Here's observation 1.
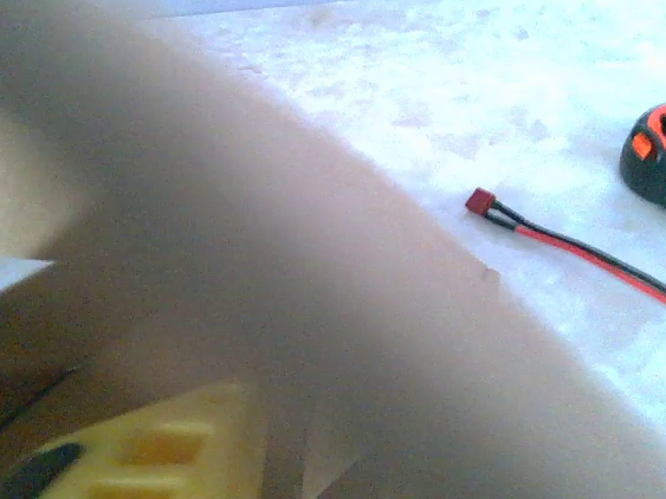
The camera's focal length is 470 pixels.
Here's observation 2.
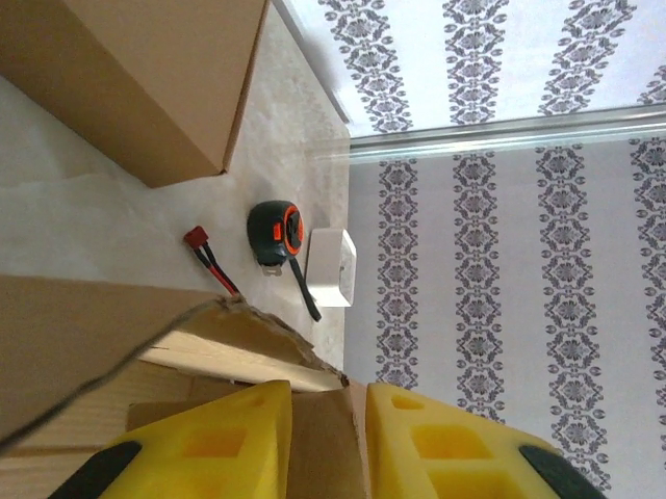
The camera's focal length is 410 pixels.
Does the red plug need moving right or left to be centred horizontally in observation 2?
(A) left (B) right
B
